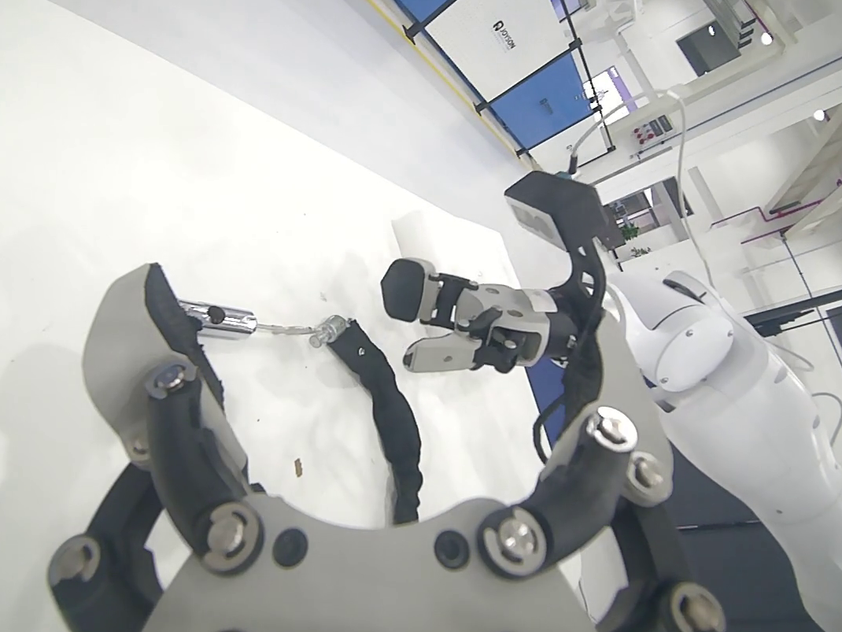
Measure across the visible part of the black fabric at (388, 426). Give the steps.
Real size: about 15.6 cm
Edges: (349, 322), (418, 507)
Apparent size = sqrt((418 - 349)^2 + (507 - 322)^2) = 197 px
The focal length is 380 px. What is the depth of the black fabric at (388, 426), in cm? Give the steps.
Distance = focal length * real size / apparent size = 380 * 15.6 / 197 = 30.1 cm
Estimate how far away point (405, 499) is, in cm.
29.0
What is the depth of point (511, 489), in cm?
45.4
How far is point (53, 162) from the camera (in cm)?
19.3
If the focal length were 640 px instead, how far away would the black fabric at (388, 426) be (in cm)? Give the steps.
Distance = focal length * real size / apparent size = 640 * 15.6 / 197 = 50.7 cm
